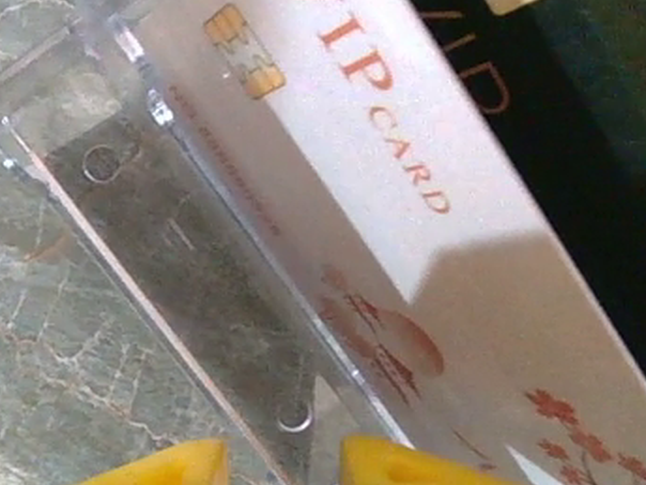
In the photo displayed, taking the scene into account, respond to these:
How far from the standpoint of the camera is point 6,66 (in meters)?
0.126

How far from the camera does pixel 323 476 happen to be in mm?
154

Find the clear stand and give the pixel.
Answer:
[94,151]

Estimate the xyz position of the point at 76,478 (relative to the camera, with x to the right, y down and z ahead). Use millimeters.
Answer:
(-49, 47, 146)

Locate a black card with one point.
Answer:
(554, 51)

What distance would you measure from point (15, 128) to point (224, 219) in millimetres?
41

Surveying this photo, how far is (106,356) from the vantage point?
141mm

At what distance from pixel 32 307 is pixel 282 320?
48 millimetres

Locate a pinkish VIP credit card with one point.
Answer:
(423, 220)

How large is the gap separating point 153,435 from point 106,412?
0.034 feet

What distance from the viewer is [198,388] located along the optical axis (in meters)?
0.145

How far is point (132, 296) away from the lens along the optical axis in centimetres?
13.9

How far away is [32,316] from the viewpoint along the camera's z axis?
0.449ft

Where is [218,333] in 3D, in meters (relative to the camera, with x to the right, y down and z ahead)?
(-0.020, 0.018, 0.143)

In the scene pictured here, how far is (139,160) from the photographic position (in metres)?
0.134

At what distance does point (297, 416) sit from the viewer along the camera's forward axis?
150 mm
